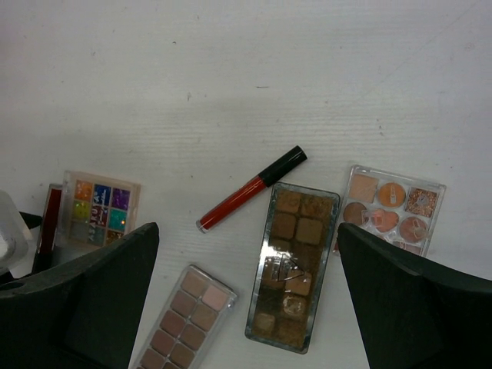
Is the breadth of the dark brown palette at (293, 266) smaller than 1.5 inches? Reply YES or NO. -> NO
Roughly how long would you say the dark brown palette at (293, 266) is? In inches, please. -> approximately 5.1 inches
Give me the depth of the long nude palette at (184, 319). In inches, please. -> approximately 10.2 inches
